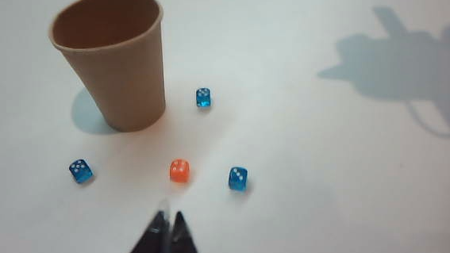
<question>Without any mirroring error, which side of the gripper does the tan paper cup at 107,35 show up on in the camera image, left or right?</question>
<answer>left</answer>
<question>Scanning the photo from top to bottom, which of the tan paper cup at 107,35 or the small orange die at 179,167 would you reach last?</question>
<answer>the small orange die</answer>
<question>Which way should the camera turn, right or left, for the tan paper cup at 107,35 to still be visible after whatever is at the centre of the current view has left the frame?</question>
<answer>left</answer>
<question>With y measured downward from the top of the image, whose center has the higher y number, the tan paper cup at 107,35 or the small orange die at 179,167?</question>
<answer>the small orange die</answer>
